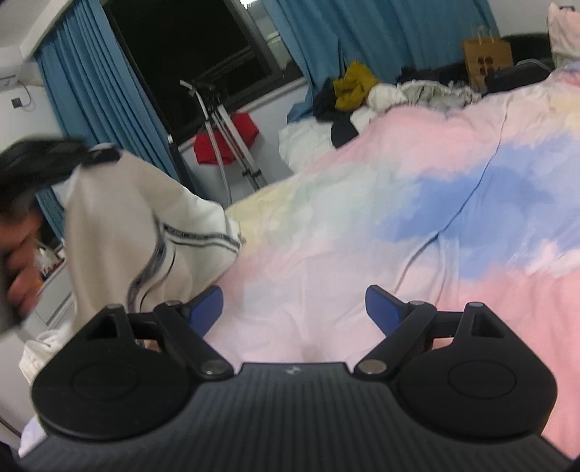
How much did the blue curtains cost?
Can't tell from the photo
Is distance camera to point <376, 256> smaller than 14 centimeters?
no
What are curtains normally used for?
Covering windows and blocking light
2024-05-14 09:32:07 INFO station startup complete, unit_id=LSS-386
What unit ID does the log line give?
The log line gives the unit ID as LSS-386.
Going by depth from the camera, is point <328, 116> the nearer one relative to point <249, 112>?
yes
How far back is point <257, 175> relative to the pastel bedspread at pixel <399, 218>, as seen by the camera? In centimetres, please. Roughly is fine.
The distance from the camera to point <257, 175> exceeds that to the pastel bedspread at pixel <399, 218> by 109 centimeters.
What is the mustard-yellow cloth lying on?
The bed
